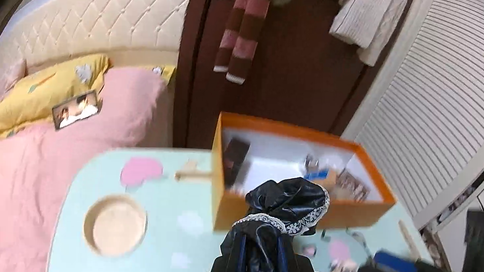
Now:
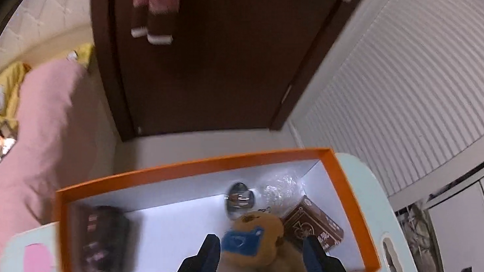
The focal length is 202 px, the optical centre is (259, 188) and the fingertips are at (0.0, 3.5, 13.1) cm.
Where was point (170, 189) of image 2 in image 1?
[273, 144]
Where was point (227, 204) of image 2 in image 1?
[305, 163]
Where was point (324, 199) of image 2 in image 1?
[358, 175]
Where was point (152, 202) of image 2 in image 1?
[261, 151]
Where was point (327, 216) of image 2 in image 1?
[360, 180]
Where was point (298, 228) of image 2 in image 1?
[344, 183]
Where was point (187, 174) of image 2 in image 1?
[285, 134]
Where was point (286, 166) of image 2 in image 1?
[337, 151]
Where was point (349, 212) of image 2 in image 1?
[373, 177]
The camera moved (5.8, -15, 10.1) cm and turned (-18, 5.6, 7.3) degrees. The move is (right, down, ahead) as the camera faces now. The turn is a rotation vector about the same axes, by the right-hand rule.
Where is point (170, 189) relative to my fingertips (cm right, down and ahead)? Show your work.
Same point in image 1: (273, 144)
Lens distortion: small
Without the rotation = (273, 144) rotated by (18, -5.6, -7.3) degrees = (243, 70)
Parallax in y = 70 − 189 = -119 px
Pixels from centre = 70 − 188 = -118 px
Depth = (focal length × move down − pixels from centre × move ahead) / parallax = (202 × (-15) − (-118) × 10.1) / (-119) = (-3030 − (-1191.8)) / (-119) = -1838.2 / (-119) = 15.4 cm
Right of the camera ≈ -7.3 cm
Down from the camera ≈ 0.1 cm
From the fingertips = (right, down, depth) − fingertips = (-7.3, 0.1, 15.4) − (0.0, 3.5, 13.1) = (-7.3, -3.4, 2.3) cm
Is that point where the fingertips would close? no
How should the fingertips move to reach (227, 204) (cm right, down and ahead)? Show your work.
Same point in image 1: (305, 163)
Lens distortion: small
Without the rotation = (305, 163) rotated by (18, -5.6, -7.3) degrees = (280, 90)
Parallax in y = 90 − 204 = -114 px
Pixels from centre = 90 − 188 = -98 px
Depth = (focal length × move down − pixels from centre × move ahead) / parallax = (202 × (-15) − (-98) × 10.1) / (-114) = (-3030 − (-989.8)) / (-114) = -2040.2 / (-114) = 17.9 cm
Right of the camera = (x − centre x) × depth / focal length = (227 − 259) × 17.9 / 202 = -2.8 cm
Down from the camera = (y − centre y) × depth / focal length = (204 − 188) × 17.9 / 202 = 1.4 cm
From the fingertips = (right, down, depth) − fingertips = (-2.8, 1.4, 17.9) − (0.0, 3.5, 13.1) = (-2.8, -2.1, 4.8) cm
Is that point where the fingertips would close? no
